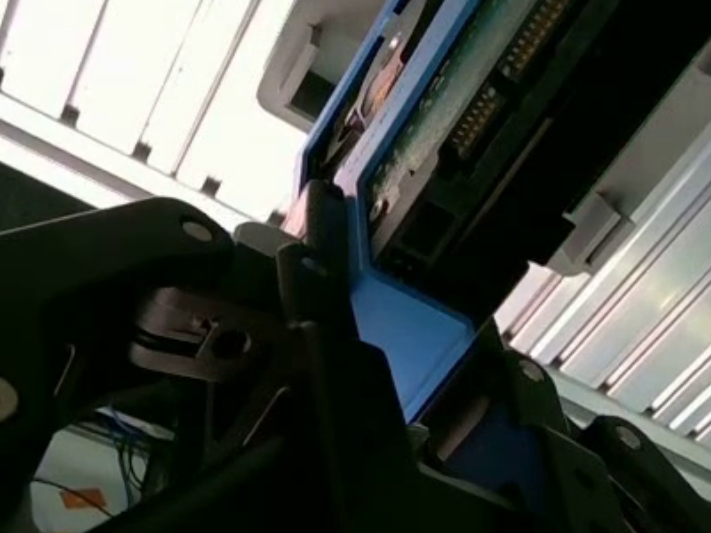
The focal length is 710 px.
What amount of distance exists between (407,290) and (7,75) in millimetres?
303

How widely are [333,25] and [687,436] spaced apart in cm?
35.5

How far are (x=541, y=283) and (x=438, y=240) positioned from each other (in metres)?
0.299

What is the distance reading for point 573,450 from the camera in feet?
0.335

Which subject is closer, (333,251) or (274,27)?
(333,251)

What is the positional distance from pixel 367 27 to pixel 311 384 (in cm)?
28.1

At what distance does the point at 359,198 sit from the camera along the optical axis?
157 millimetres

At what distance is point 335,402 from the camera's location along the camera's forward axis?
8.6 centimetres

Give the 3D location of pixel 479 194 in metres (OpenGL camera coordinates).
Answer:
(0.022, 0.013, -0.128)

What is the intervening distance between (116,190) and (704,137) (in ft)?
1.032

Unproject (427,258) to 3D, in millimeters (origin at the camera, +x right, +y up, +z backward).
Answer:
(13, 1, -133)

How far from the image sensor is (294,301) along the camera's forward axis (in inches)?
4.19

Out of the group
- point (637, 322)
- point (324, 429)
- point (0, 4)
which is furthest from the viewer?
point (637, 322)

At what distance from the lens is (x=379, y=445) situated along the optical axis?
0.083 metres

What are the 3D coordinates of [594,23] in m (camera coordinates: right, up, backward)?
(0.038, 0.039, -0.115)

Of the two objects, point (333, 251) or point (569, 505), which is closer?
point (569, 505)

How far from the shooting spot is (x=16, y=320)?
0.080 metres

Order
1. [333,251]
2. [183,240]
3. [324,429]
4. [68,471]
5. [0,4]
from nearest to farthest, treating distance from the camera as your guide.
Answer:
[324,429]
[183,240]
[333,251]
[0,4]
[68,471]

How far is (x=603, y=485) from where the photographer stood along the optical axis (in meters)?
0.096

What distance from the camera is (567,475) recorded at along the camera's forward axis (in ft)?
0.312

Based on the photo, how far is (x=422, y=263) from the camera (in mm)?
134

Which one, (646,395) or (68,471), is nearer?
(646,395)
